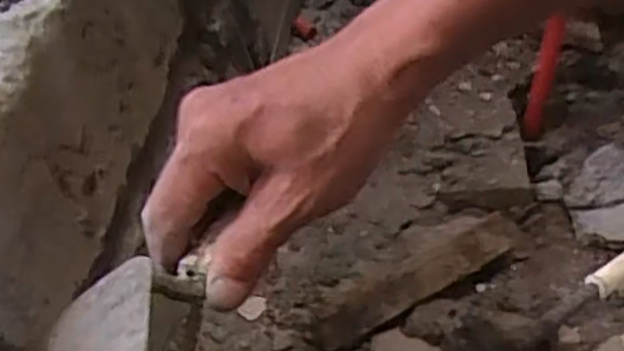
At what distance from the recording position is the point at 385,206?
2.945 feet

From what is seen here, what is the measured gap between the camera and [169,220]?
38.9 centimetres

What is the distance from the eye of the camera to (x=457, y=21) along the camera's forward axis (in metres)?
0.360

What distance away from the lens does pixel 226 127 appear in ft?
1.202

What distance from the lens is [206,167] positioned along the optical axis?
1.221 feet

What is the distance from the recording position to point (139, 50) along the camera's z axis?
63.6 cm

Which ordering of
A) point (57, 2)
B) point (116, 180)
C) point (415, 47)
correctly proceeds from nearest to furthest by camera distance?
point (415, 47), point (57, 2), point (116, 180)

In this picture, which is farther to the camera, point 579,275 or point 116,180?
point 579,275

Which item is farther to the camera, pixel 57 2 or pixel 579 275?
pixel 579 275

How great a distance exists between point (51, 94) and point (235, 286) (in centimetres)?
17.9

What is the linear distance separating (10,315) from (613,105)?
80.8 centimetres

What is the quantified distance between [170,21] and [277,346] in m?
0.314

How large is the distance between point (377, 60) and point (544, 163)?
656mm

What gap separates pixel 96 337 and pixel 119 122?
0.256m

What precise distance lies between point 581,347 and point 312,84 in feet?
1.794

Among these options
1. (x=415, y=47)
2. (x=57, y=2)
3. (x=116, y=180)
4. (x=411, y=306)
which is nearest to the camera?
(x=415, y=47)

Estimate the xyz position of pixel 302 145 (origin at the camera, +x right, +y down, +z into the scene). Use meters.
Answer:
(-0.003, -0.013, 0.367)

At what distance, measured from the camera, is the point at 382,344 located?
30.84 inches

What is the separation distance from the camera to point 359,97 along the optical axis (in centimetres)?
36.9

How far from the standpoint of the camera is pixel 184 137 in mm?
377

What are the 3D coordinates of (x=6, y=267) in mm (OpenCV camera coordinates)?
(-151, 46, 445)

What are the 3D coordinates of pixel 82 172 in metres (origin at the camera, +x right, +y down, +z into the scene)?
(-0.138, -0.002, 0.536)
